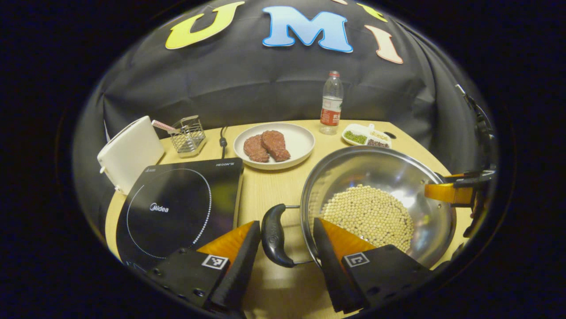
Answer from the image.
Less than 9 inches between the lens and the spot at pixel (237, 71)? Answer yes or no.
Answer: No
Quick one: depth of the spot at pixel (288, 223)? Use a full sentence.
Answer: From the lens, the spot at pixel (288, 223) is about 8.2 inches away.
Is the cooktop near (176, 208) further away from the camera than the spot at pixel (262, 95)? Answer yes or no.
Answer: No
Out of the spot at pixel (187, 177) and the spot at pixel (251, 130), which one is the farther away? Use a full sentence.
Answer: As for the spot at pixel (187, 177) and the spot at pixel (251, 130), the farther away is the spot at pixel (251, 130).
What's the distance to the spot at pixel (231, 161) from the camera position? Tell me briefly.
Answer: The spot at pixel (231, 161) sits 10.4 inches from the camera.
